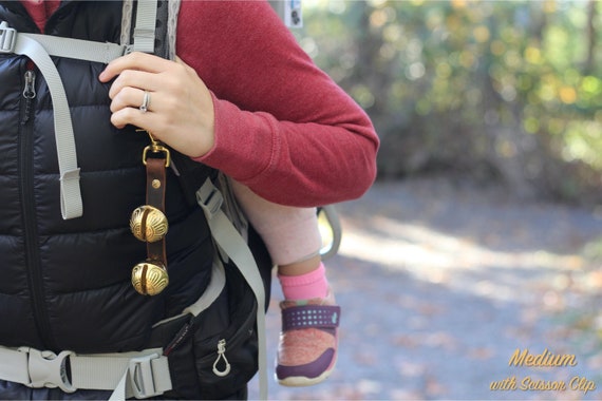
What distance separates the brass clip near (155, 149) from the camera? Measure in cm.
110.5 centimetres
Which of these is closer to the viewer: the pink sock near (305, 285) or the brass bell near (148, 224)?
the brass bell
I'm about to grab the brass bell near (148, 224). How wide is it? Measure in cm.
3.4 centimetres
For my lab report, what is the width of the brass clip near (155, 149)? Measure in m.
0.023 metres
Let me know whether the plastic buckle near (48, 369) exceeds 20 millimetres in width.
yep
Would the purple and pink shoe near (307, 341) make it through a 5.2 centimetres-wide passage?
nope
